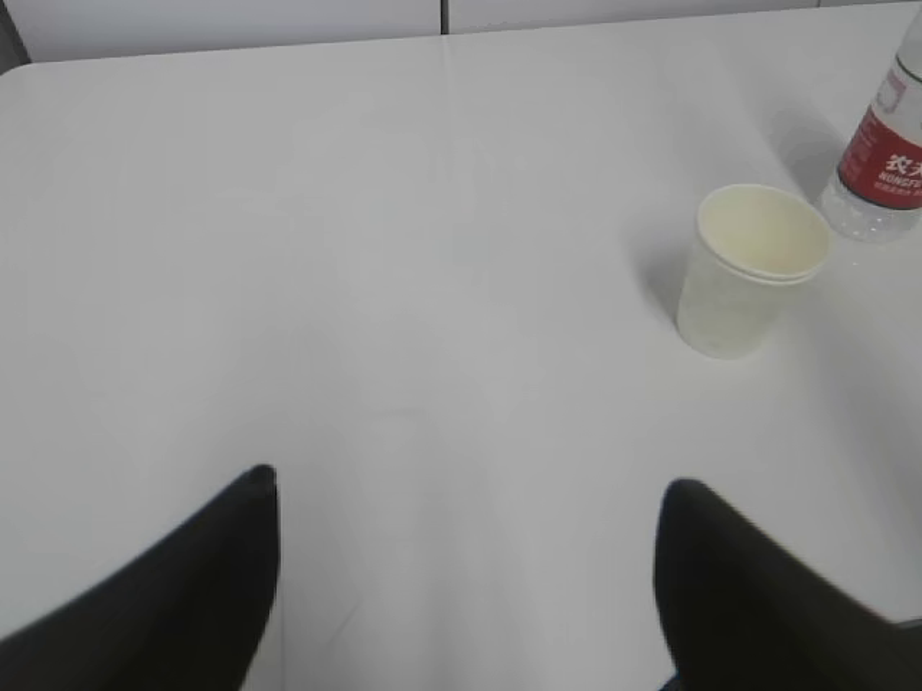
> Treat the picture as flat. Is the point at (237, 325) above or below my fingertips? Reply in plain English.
In the picture, the point at (237, 325) is above the fingertips.
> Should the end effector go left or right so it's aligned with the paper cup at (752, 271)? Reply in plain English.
To line up with the paper cup at (752, 271), the gripper must shift right.
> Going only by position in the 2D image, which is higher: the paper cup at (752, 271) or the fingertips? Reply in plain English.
The paper cup at (752, 271) is higher in the 2D image.
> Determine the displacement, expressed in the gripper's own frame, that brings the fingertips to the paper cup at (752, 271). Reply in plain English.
The fingertips will meet the paper cup at (752, 271) after a gripper-frame move of 5.8 in right, 1.4 in down and 9.9 in forward.
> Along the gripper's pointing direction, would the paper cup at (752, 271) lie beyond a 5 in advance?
Yes.
